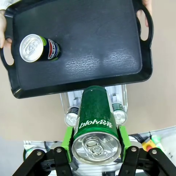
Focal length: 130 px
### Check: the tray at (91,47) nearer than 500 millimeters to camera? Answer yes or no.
Yes

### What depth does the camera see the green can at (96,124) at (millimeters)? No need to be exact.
Somewhere near 118 millimeters.

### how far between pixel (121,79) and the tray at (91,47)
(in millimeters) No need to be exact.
Just about 110 millimeters.

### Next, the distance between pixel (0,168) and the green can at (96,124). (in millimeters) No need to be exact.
They're about 3067 millimeters apart.

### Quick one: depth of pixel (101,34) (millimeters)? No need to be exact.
Close to 316 millimeters.

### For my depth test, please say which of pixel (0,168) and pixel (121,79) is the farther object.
Pixel (0,168) sits farther back.

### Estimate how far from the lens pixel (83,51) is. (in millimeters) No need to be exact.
Somewhere near 330 millimeters.

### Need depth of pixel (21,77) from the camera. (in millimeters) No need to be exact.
I'd estimate 367 millimeters.

